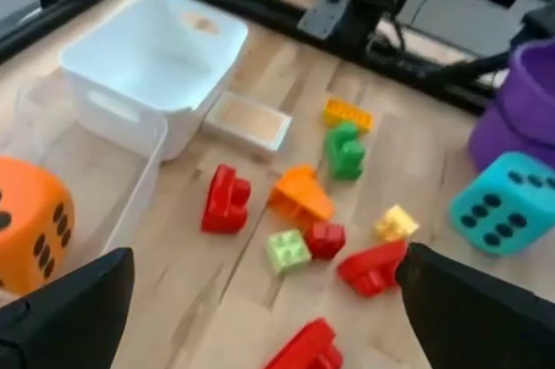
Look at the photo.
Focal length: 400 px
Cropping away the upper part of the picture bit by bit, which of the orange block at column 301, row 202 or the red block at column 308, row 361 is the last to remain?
the red block
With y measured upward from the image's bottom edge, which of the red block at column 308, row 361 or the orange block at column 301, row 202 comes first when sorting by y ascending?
the red block
